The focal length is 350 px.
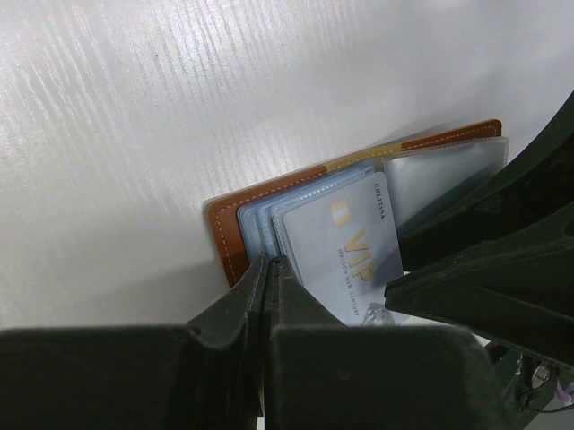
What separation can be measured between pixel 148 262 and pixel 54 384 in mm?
109

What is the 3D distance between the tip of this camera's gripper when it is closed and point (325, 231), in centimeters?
2.6

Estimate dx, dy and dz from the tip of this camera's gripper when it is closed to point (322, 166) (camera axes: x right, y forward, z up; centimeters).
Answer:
(2.1, 1.0, 4.3)

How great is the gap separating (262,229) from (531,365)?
0.337 meters

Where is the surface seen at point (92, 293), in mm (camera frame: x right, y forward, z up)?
(-72, 127, -27)

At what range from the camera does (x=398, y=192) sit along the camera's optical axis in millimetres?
170

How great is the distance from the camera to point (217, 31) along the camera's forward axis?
125 millimetres

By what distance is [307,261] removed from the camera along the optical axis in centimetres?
15.3

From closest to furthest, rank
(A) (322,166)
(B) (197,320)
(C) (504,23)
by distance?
1. (B) (197,320)
2. (A) (322,166)
3. (C) (504,23)

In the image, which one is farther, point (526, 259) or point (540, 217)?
point (540, 217)

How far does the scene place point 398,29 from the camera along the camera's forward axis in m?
0.163

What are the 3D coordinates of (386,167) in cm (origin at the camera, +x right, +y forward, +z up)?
(4.6, 16.6, 2.5)

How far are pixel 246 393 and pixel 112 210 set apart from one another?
0.287 feet

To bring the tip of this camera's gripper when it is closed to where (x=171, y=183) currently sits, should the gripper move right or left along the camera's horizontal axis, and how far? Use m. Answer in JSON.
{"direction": "left", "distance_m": 0.037}

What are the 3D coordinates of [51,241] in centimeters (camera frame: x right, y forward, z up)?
(-8.0, 11.6, -0.7)

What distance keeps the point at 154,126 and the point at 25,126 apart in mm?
37

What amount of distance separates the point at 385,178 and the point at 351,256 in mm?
39

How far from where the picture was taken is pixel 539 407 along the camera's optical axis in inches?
14.77

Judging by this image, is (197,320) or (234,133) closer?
(197,320)

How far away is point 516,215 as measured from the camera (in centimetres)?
15.4

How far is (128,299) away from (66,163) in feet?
0.178

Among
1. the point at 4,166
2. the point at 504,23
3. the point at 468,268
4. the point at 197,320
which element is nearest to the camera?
the point at 197,320

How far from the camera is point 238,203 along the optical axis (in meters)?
0.142

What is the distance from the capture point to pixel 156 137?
124 mm

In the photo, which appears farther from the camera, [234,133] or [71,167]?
[234,133]

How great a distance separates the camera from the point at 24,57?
0.101 meters

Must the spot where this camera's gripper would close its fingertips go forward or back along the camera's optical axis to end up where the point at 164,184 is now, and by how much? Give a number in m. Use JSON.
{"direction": "back", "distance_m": 0.020}
